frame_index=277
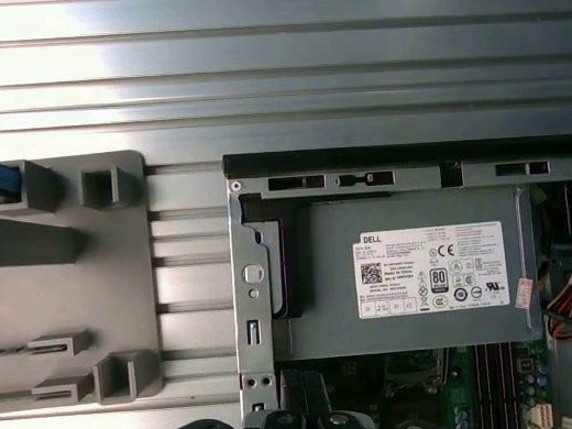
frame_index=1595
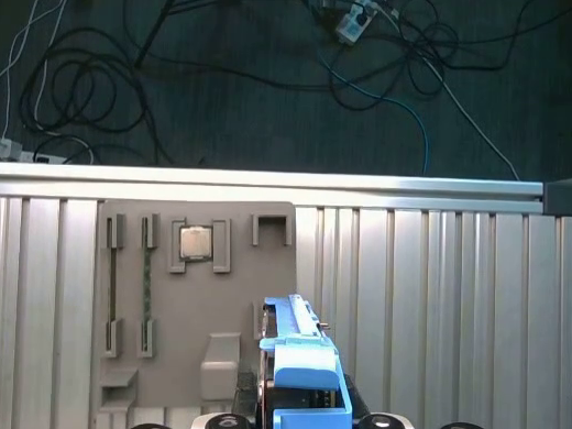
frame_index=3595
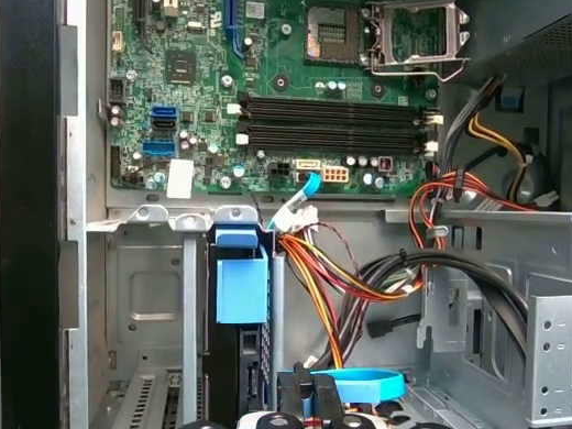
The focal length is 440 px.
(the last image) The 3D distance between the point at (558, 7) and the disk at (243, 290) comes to 22.9 cm.
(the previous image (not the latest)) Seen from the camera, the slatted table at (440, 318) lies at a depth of 48.7 cm.
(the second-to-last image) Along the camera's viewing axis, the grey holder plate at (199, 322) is 45.1 cm out.
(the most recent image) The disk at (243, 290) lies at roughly 17.5 cm from the camera.
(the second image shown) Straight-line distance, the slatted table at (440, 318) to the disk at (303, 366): 40.9 cm.
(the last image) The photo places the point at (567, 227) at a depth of 22.2 cm.
